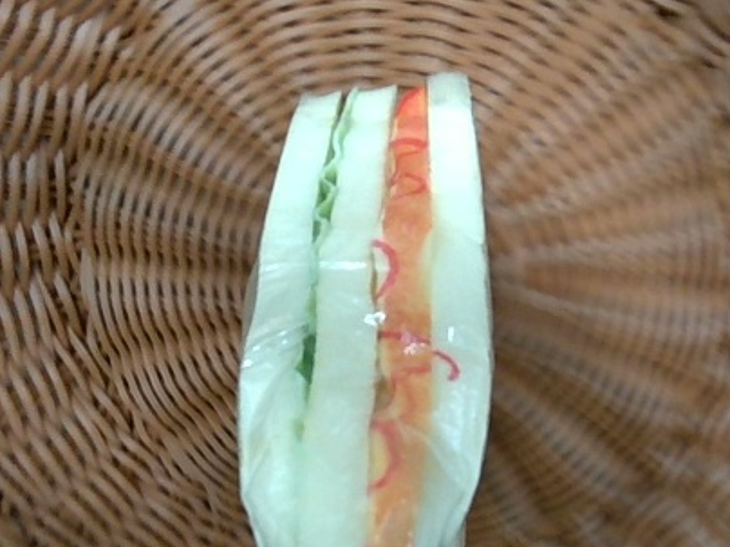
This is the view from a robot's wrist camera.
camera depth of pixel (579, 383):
22.0 centimetres.
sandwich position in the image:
(369, 392)
